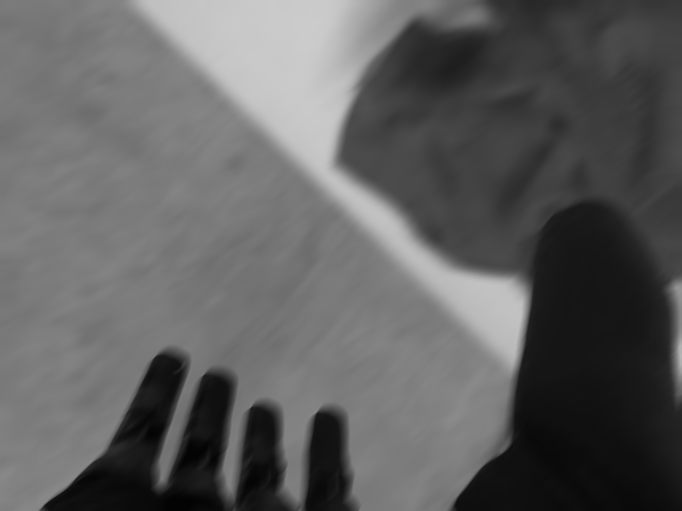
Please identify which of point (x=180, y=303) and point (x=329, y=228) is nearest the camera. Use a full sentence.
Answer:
Of the two, point (x=180, y=303) and point (x=329, y=228), the one nearest the camera is point (x=180, y=303).
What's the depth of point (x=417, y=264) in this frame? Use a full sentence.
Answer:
In camera coordinates, point (x=417, y=264) has a depth of 750 mm.
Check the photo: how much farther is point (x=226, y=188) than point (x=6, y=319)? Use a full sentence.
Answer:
Behind point (x=6, y=319), at a greater camera distance, sits point (x=226, y=188), by 123 mm.
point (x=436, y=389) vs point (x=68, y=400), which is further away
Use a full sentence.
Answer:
Seen from the camera, of point (x=436, y=389) and point (x=68, y=400) the further one is point (x=436, y=389).
